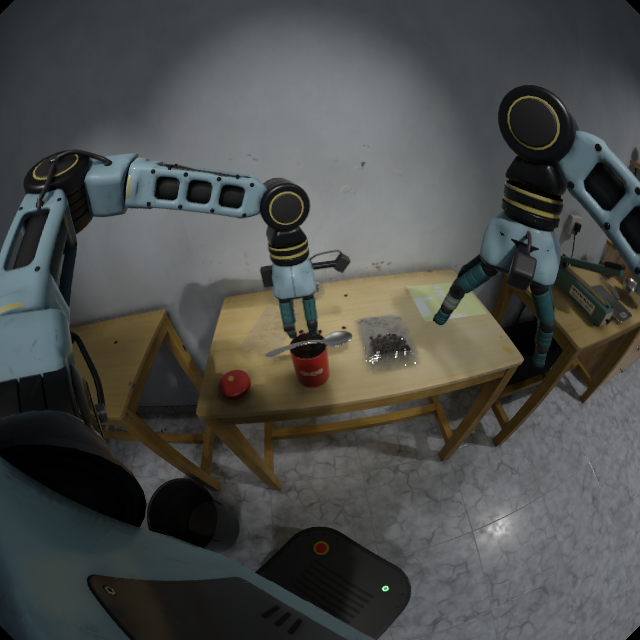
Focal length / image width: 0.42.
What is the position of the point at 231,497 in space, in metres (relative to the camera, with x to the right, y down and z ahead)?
(-0.388, 0.778, 0.946)

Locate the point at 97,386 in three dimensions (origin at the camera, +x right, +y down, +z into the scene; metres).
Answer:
(-0.171, 0.051, 0.151)

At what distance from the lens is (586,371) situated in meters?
0.990

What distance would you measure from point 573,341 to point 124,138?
1.415 metres

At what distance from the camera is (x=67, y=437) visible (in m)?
0.079

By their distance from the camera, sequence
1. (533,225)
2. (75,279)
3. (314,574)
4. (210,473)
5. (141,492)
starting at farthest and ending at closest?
(210,473) > (75,279) > (314,574) > (533,225) > (141,492)

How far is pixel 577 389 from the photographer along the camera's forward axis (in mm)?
1067

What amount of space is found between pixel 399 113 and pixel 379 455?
1.260 metres

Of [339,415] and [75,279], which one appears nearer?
[75,279]

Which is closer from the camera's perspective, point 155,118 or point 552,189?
point 552,189

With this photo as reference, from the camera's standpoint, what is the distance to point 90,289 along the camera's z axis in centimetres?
74.9

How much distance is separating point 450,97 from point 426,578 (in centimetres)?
159.4

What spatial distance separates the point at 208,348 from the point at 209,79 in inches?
36.52

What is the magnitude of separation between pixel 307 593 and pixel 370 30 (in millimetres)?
1538

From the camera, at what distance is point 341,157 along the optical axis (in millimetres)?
610

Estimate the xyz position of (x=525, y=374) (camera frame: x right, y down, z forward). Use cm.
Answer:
(105.1, 27.9, 106.3)

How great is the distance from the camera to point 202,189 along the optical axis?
0.274m

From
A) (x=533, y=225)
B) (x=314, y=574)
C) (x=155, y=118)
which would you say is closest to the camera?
(x=533, y=225)

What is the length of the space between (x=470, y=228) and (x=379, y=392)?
64.8 centimetres

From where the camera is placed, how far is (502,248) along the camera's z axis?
0.193 metres

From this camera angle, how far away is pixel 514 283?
157 millimetres

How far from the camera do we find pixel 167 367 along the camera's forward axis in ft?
3.457

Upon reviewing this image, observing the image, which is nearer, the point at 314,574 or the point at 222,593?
the point at 222,593
